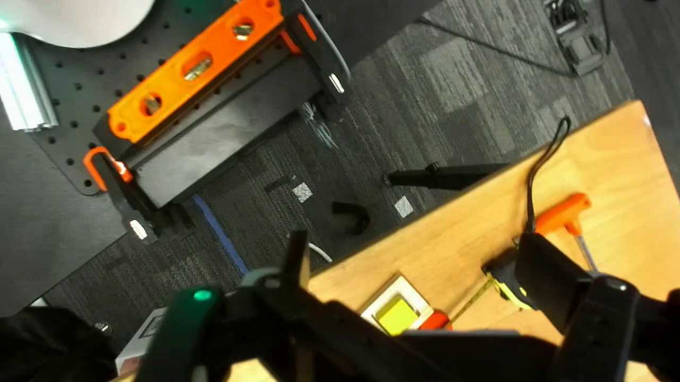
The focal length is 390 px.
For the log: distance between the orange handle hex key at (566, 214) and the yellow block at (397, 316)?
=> Approx. 210mm
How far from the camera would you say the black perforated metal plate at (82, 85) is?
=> Approx. 376mm
